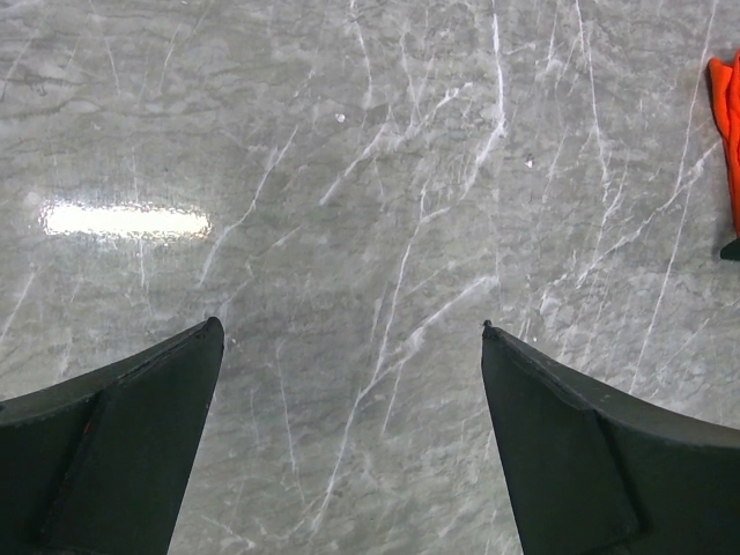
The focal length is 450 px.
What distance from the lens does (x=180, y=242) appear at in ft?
0.981

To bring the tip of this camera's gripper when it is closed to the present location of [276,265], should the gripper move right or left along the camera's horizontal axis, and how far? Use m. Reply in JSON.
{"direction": "left", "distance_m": 0.059}

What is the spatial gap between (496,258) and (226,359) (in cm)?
23.6

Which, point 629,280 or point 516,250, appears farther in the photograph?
point 629,280

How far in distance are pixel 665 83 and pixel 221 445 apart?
540 millimetres

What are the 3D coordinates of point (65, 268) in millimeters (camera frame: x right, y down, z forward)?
(-186, -7, 275)

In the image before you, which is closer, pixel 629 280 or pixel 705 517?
pixel 705 517

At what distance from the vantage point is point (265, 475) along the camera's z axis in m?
0.325

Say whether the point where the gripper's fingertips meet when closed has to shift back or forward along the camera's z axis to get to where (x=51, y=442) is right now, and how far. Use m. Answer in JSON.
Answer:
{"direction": "back", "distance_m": 0.079}

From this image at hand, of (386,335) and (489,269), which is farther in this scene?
(489,269)

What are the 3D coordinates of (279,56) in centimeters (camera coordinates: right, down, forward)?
(-6.3, -15.9, 31.9)

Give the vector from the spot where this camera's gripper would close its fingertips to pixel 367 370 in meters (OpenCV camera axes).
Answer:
(0.005, 0.052, 0.202)

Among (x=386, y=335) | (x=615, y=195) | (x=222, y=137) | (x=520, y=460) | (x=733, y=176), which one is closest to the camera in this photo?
(x=520, y=460)

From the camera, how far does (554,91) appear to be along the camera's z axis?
0.410 meters

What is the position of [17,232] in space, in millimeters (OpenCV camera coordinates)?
(-208, -28, 266)

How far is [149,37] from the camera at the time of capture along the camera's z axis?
0.945 feet

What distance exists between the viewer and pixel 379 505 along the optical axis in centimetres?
36.0

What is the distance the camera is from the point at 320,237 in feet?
1.097

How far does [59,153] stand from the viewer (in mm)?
272

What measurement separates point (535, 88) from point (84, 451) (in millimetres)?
430

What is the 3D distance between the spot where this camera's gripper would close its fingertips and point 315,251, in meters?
0.191

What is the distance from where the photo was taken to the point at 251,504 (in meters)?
0.322

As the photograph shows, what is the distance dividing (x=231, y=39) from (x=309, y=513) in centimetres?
34.5

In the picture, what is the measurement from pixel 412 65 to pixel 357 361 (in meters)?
0.236

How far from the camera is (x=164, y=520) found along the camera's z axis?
11.0 cm

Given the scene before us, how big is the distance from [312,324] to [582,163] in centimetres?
29.6

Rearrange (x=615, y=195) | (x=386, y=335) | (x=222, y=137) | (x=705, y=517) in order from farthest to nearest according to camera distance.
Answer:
(x=615, y=195) → (x=386, y=335) → (x=222, y=137) → (x=705, y=517)
